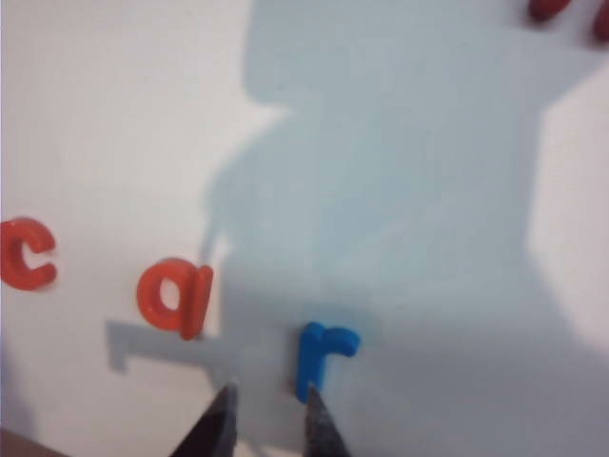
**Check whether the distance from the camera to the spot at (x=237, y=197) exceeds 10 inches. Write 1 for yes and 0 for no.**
0

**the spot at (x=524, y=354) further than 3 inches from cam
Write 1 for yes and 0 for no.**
1

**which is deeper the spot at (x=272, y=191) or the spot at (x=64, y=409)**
The spot at (x=64, y=409)

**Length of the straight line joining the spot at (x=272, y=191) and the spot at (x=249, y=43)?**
Roughly 1.5 inches

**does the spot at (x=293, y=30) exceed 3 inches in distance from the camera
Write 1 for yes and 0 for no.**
1

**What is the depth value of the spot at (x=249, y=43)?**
Roughly 4.3 inches

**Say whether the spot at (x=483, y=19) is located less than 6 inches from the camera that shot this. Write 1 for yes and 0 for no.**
1

